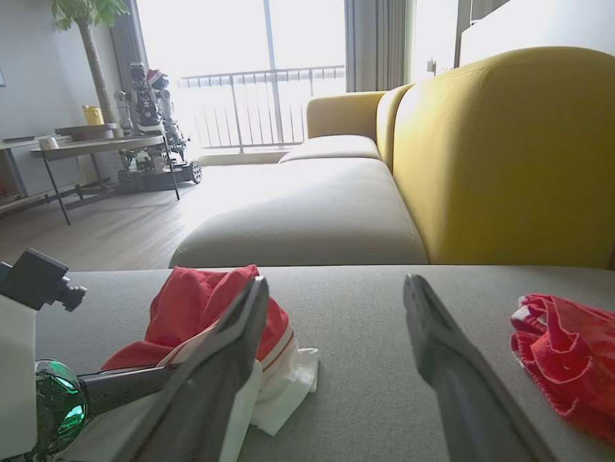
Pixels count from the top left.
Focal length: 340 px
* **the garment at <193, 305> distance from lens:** 31.8cm.
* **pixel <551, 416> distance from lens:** 23.1cm.
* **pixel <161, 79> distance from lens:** 324.2cm.
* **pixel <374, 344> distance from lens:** 32.3cm.
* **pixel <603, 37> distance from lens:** 61.2cm.
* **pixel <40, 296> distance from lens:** 21.3cm.
